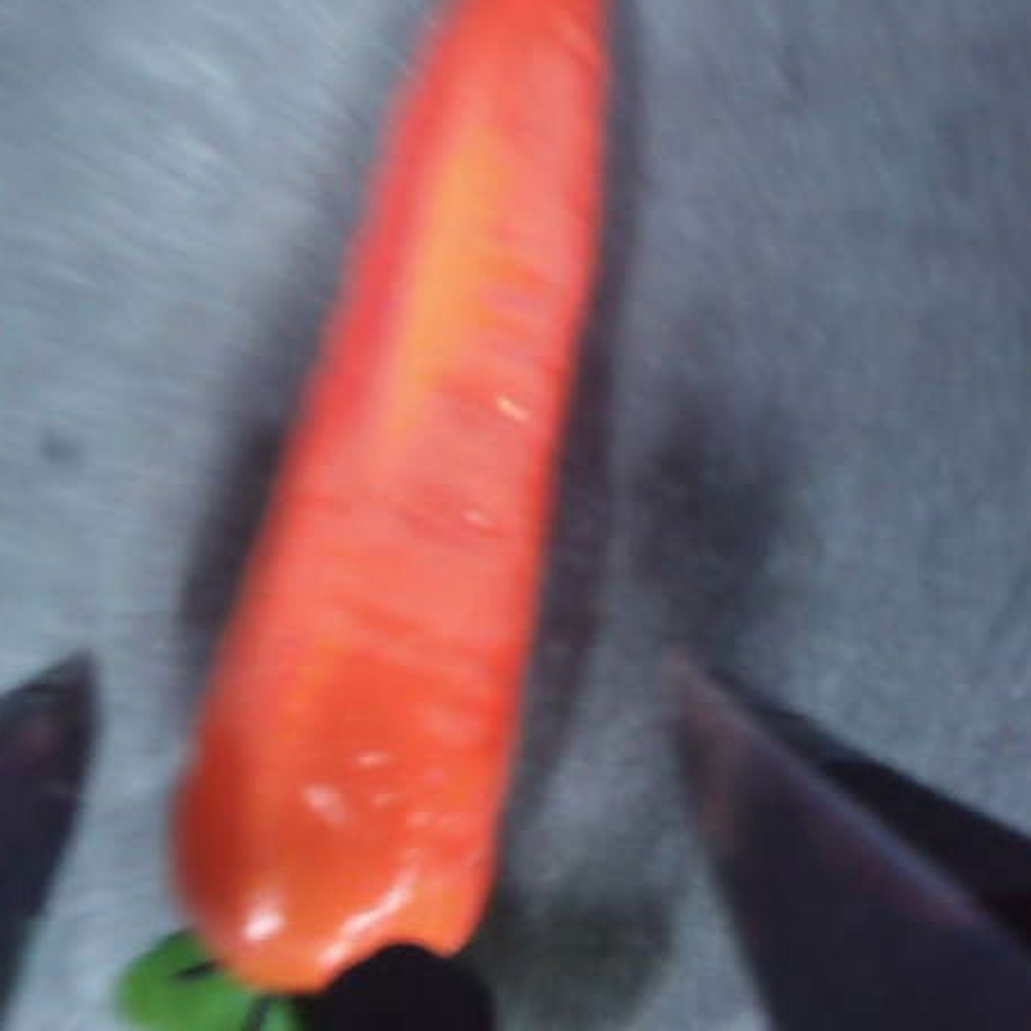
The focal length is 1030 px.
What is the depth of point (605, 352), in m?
0.14
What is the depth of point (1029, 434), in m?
0.14
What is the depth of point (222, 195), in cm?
15.3
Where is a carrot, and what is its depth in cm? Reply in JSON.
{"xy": [402, 530], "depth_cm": 11.7}
